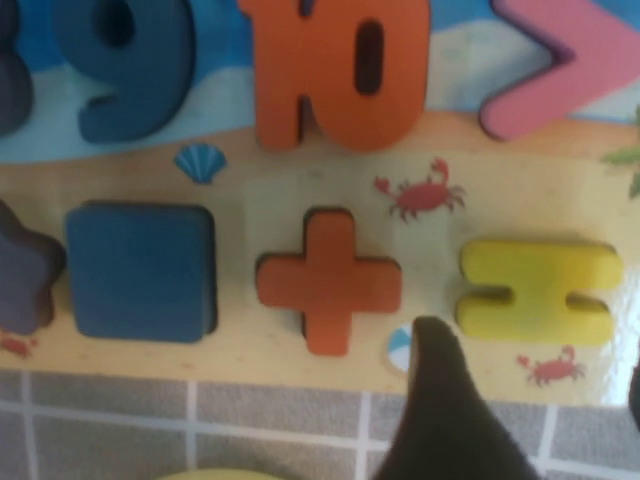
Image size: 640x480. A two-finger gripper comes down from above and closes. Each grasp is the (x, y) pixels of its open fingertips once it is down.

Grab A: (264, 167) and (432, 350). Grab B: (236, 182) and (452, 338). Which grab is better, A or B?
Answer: A

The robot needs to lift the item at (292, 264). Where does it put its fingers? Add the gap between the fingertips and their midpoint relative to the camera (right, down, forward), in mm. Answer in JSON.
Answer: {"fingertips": [[271, 160], [420, 367]], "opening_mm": 64, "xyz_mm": [9, 5, 148]}

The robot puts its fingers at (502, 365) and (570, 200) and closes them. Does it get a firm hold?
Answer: Yes

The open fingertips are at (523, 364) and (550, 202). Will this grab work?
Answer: Yes

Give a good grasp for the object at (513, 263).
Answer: [[522, 369], [545, 196]]

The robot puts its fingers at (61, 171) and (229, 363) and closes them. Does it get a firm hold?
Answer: Yes

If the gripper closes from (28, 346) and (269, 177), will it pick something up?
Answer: No

